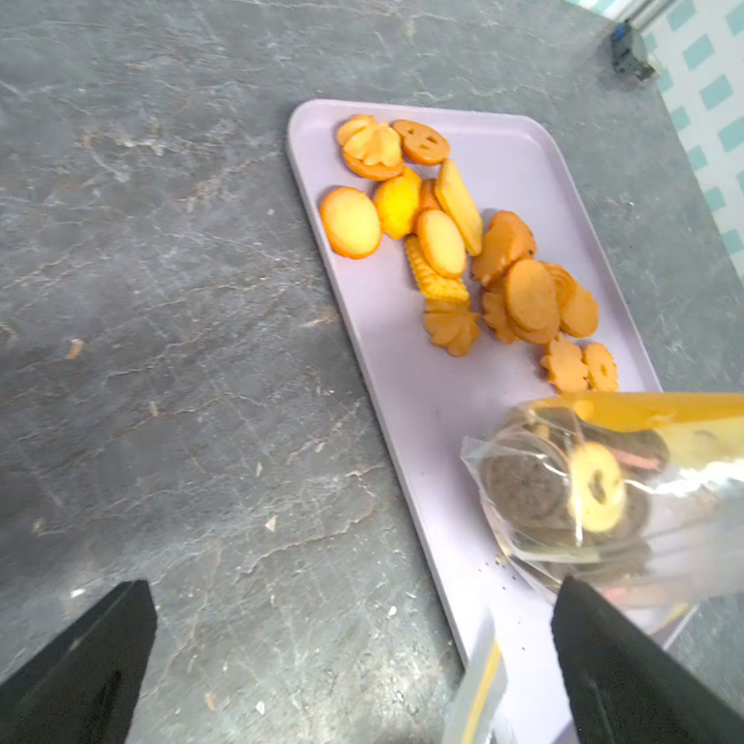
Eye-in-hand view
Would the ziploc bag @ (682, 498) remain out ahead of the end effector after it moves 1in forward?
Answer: Yes
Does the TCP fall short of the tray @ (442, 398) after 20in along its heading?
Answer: No
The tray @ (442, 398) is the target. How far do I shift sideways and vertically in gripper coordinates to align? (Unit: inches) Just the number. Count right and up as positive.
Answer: [2, -2]
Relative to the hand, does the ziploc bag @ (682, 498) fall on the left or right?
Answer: right
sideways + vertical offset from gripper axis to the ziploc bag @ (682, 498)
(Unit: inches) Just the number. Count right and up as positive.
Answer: [5, -1]
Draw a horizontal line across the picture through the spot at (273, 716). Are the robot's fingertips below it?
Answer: No
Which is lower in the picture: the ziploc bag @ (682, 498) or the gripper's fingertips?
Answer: The gripper's fingertips
